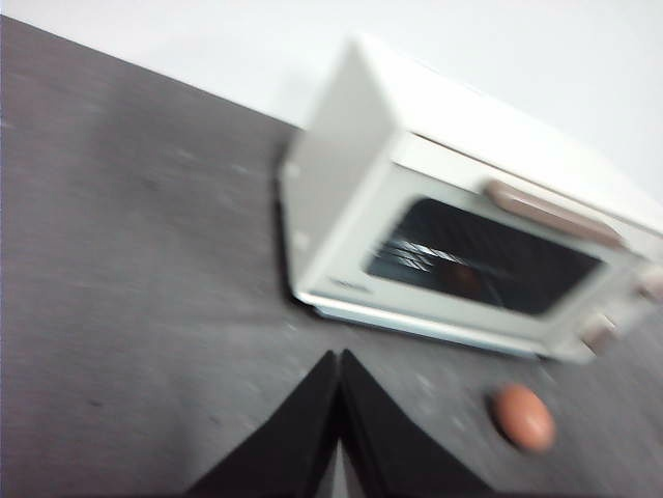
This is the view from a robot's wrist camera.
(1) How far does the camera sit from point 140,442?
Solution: 11.2 inches
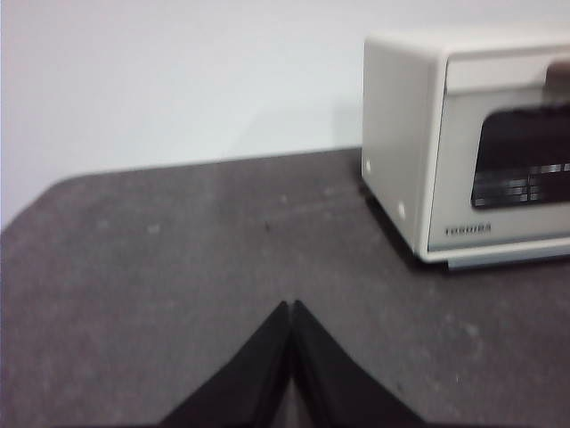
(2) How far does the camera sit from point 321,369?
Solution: 3.2 inches
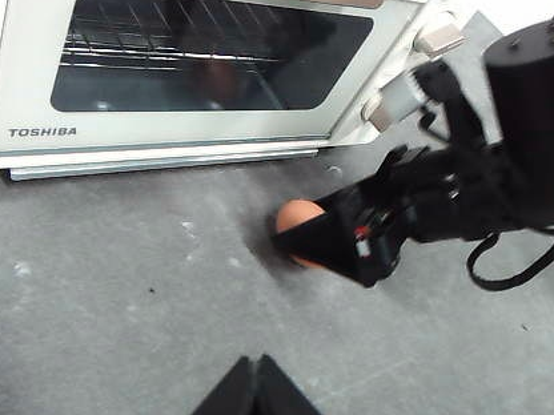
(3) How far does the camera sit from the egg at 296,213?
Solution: 18.4 inches
